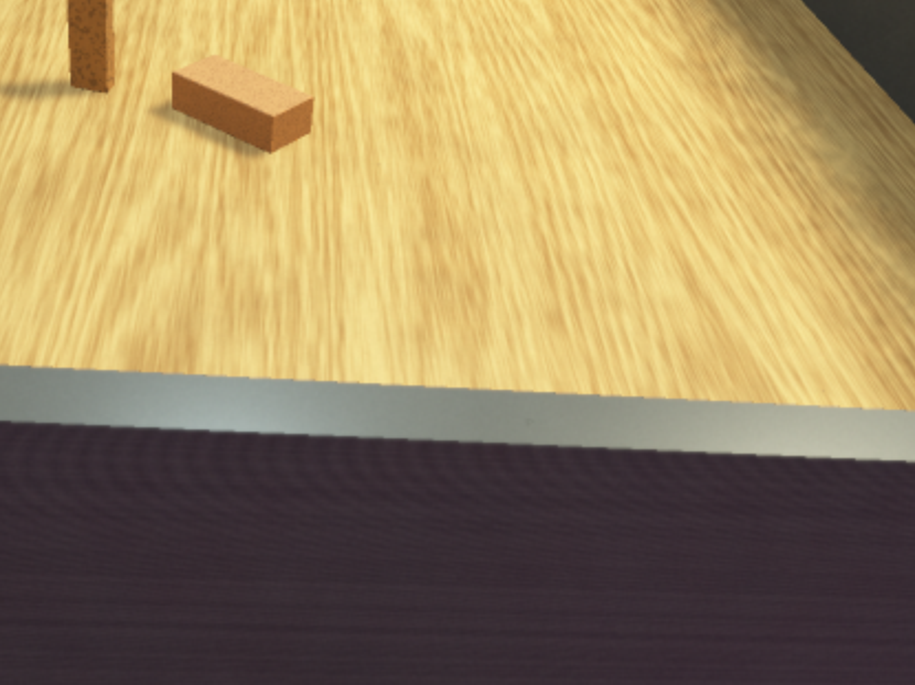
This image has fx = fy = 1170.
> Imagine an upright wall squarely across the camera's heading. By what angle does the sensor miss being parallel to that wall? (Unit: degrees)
37
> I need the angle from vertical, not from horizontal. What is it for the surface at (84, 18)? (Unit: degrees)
0
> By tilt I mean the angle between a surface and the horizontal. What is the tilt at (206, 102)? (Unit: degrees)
89
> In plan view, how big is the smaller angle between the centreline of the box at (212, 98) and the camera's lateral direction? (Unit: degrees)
32
